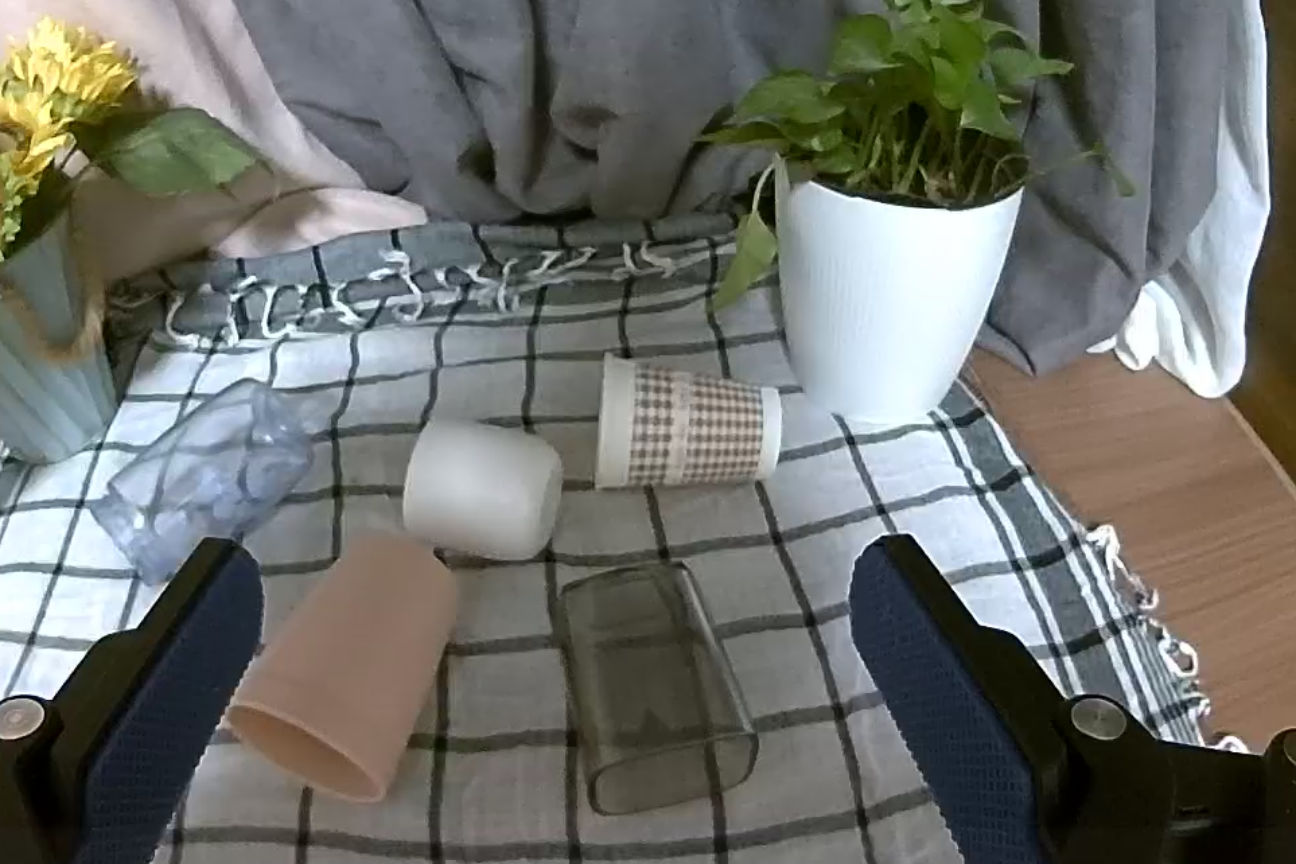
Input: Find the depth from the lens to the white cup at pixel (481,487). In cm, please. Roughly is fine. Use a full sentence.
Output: The distance between the lens and the white cup at pixel (481,487) is 39 centimeters.
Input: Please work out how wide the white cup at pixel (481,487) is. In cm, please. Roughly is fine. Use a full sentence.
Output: The estimated width of the white cup at pixel (481,487) is 8 centimeters.
